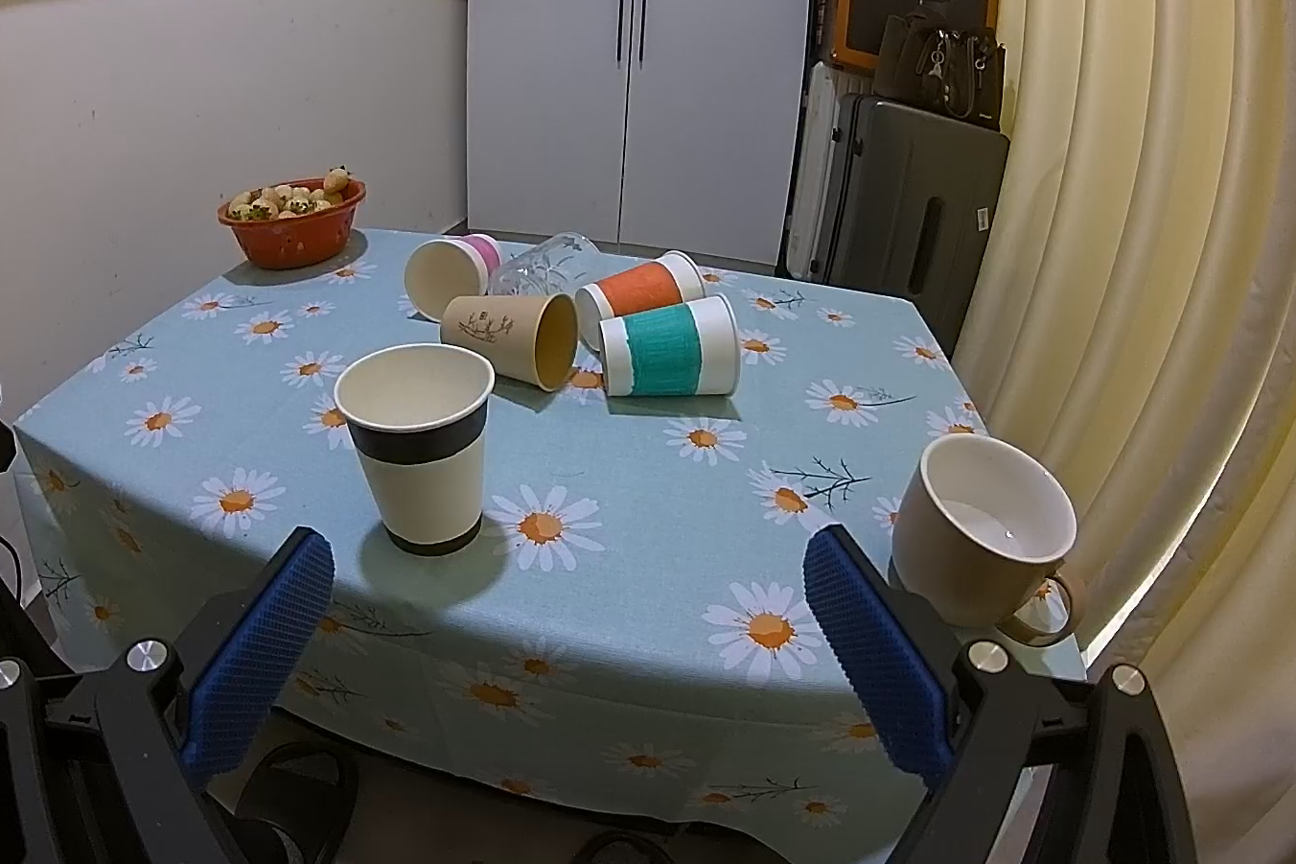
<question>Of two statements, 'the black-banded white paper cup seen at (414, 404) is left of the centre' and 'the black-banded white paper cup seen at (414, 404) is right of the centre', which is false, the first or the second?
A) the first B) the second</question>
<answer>B</answer>
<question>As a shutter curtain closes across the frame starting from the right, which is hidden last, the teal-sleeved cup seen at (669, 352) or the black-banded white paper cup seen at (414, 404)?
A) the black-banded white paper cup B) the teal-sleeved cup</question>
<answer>A</answer>
